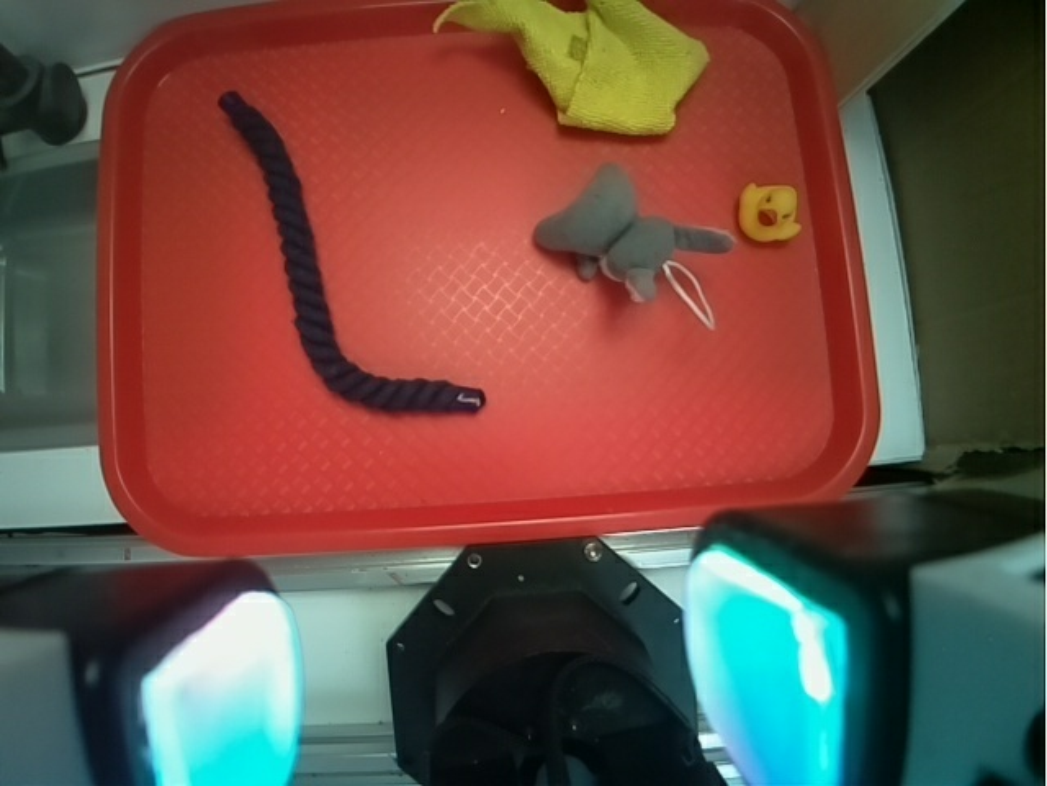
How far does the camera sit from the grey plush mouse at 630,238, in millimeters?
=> 258 mm
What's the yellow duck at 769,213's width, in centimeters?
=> 3 cm
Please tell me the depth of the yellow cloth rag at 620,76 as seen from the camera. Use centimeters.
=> 28 cm
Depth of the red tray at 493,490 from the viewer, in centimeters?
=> 29 cm
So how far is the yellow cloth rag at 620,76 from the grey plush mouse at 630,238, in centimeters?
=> 10 cm
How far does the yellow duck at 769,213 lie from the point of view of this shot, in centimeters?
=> 28 cm
